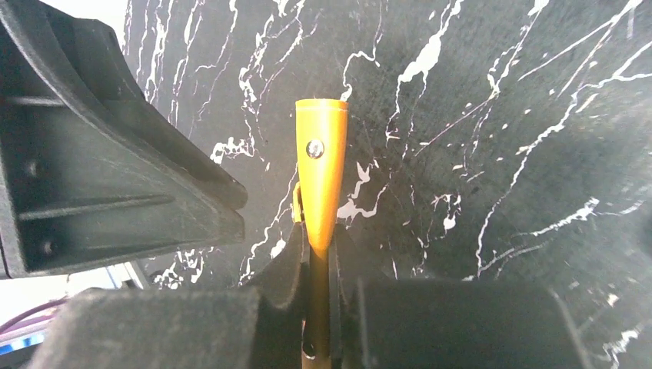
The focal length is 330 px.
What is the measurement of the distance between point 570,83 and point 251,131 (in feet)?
0.669

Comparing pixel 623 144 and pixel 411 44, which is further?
pixel 411 44

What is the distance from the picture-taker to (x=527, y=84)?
0.144m

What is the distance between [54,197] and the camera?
124 millimetres

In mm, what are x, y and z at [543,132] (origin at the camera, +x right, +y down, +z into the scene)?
(93, -24, 141)

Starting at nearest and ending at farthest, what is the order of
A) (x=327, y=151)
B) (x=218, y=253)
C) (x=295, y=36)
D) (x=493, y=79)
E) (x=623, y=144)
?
(x=327, y=151) < (x=623, y=144) < (x=493, y=79) < (x=295, y=36) < (x=218, y=253)

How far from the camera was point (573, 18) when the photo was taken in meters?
0.132

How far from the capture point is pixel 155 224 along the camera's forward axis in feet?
0.455

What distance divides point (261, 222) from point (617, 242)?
8.29 inches

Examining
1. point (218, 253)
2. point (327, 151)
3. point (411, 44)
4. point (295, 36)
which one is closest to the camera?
point (327, 151)

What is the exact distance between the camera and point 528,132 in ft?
0.474

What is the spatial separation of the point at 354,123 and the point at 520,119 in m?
0.088

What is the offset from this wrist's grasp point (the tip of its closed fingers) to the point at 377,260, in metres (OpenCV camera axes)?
(0.032, 0.024, 0.048)

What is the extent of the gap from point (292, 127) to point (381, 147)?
0.073 metres

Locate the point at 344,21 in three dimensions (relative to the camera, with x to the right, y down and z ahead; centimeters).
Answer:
(1.1, -10.0, 20.1)

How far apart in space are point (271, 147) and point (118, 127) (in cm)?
13.1

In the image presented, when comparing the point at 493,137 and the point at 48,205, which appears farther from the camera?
the point at 493,137

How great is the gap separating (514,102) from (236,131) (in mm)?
202

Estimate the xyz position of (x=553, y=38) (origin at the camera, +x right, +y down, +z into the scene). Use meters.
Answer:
(0.094, -0.062, 0.137)

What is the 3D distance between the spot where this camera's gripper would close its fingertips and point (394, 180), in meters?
0.059

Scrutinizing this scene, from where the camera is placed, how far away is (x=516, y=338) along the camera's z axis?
3.0 centimetres

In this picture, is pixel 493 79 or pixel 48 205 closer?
pixel 48 205

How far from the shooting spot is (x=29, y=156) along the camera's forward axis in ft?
0.375

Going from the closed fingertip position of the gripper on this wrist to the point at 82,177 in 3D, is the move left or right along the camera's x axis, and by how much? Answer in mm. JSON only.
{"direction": "left", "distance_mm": 91}

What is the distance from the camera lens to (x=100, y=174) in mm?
127

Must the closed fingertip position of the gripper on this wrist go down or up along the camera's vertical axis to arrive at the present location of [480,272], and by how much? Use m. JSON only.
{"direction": "down", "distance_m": 0.022}

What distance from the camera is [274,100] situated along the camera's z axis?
243 mm
